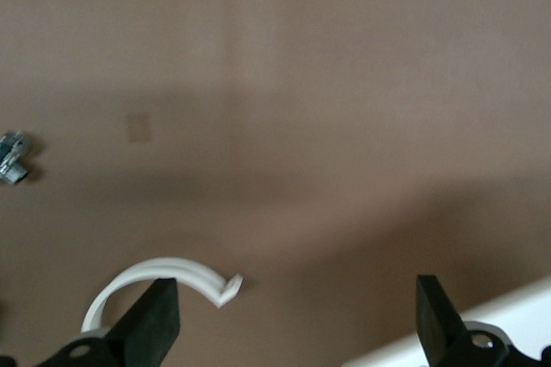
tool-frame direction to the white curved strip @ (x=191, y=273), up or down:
down
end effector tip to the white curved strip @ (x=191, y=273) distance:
0.302 m
